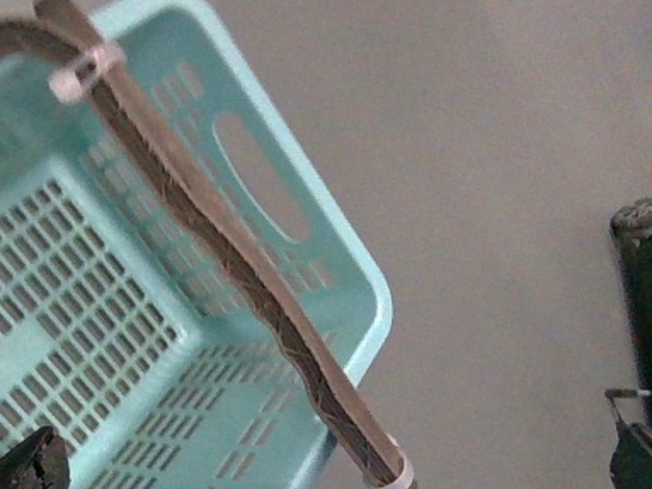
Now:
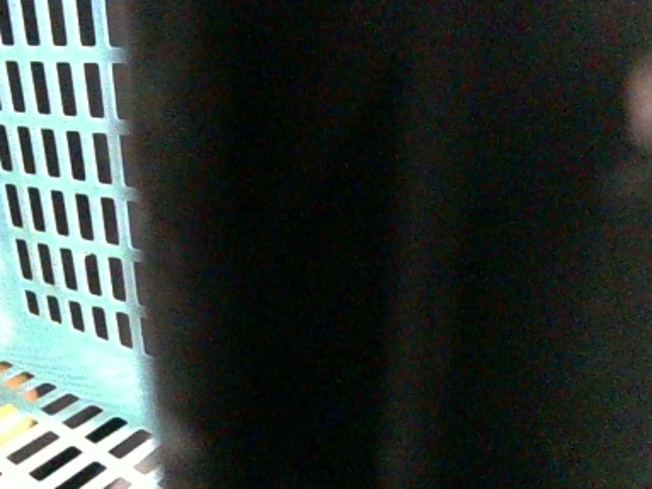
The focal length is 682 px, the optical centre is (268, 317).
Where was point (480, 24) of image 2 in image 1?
out of view
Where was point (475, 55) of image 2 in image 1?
out of view
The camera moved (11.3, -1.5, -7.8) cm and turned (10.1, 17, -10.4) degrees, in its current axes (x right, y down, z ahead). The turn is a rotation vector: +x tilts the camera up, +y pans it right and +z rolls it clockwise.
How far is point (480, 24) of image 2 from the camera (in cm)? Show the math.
Same point in image 1: out of view, so can't triangulate
Estimated depth ≈ 7.2 cm
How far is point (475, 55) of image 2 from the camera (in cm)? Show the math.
Same point in image 1: out of view, so can't triangulate
Estimated depth ≈ 7.3 cm
